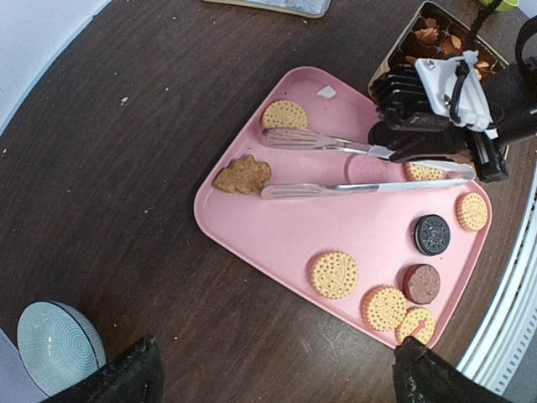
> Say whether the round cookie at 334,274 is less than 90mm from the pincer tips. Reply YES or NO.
NO.
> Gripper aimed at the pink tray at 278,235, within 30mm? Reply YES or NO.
NO.
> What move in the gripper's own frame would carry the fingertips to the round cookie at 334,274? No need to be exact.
Right 53mm, then down 79mm, then forward 153mm.
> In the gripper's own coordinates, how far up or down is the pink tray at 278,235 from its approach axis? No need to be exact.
Down 49mm.
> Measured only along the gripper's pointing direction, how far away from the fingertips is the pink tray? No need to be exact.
178mm.
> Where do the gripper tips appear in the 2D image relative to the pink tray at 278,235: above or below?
Below.
